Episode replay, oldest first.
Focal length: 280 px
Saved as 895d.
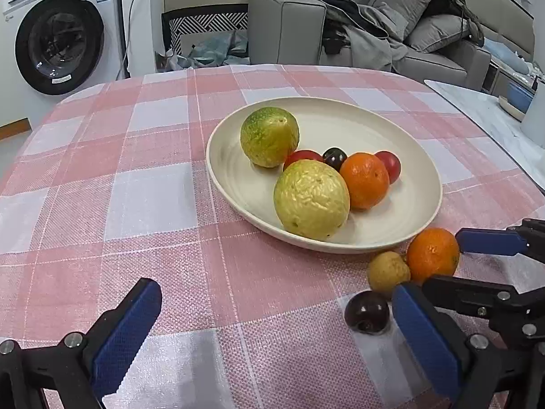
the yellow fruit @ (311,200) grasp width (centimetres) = 4.7
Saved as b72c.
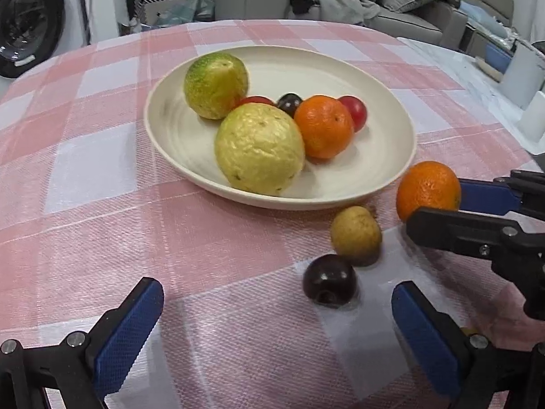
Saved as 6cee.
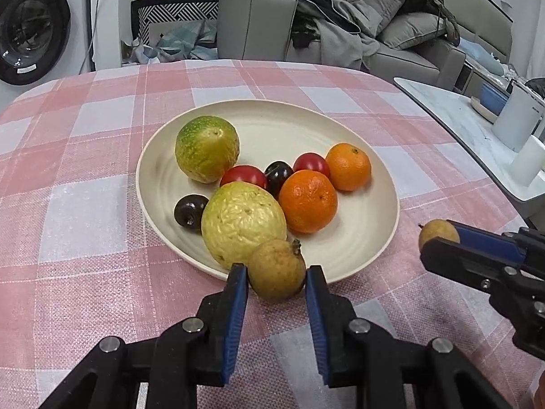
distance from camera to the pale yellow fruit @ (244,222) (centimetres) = 13.3
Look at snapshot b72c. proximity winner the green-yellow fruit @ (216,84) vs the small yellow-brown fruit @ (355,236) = small yellow-brown fruit
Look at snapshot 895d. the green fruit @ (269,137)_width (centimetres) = 4.4
